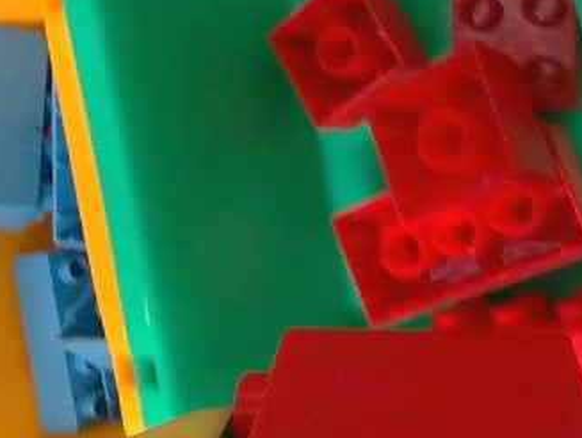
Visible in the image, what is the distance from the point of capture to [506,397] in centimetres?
6.7

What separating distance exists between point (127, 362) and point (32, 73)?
0.12 metres

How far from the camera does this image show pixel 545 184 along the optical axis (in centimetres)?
15.1

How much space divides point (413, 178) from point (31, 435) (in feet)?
0.58

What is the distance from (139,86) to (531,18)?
0.09 metres

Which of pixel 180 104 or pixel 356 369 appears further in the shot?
pixel 180 104

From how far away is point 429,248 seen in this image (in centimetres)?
17.5

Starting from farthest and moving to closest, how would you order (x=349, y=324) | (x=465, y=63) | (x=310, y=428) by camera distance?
(x=349, y=324) > (x=465, y=63) > (x=310, y=428)

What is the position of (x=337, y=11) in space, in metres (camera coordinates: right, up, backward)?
(0.012, 0.056, -0.184)

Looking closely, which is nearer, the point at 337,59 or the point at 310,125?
the point at 337,59

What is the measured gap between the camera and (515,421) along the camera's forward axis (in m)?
0.06

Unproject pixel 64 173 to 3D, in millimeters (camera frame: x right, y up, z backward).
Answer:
(-68, 14, -223)

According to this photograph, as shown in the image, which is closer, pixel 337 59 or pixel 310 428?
pixel 310 428

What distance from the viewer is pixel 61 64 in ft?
0.55

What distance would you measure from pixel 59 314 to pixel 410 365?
0.659ft

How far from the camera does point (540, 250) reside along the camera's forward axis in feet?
0.53

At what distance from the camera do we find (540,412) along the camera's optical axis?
65 mm

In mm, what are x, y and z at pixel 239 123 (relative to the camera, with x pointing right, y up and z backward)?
(-13, 25, -184)

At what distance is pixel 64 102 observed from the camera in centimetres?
16.8

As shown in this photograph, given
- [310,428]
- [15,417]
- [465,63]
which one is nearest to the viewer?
[310,428]

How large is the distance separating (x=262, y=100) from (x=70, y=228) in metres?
0.07

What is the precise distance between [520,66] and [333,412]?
11.5 cm

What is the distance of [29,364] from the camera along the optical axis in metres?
0.26
